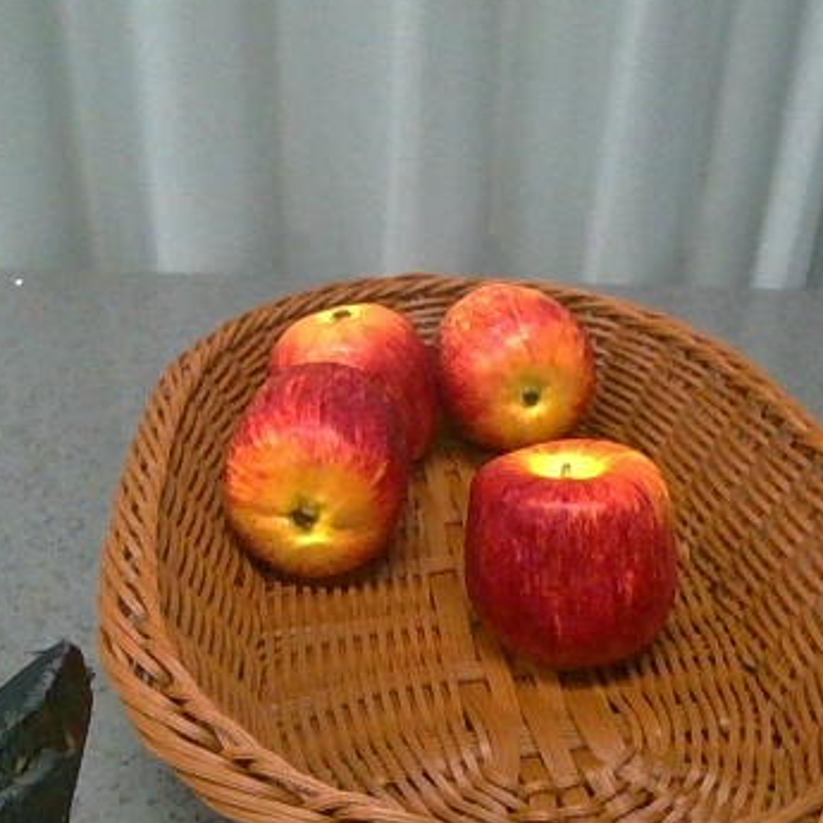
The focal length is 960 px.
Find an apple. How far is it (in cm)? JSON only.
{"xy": [568, 516], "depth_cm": 26.9}
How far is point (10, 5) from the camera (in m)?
0.61
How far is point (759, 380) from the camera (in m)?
0.37
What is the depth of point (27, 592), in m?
0.35
